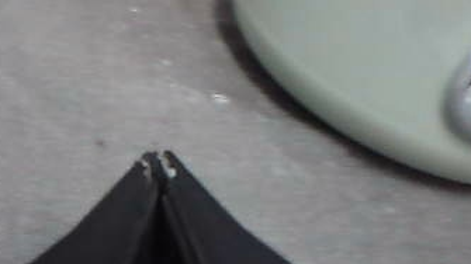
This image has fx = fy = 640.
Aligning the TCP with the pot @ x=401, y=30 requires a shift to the right.
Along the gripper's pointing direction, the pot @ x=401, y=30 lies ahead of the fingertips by 18 cm.
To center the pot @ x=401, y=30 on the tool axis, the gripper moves 12 cm to the right and 3 cm down.
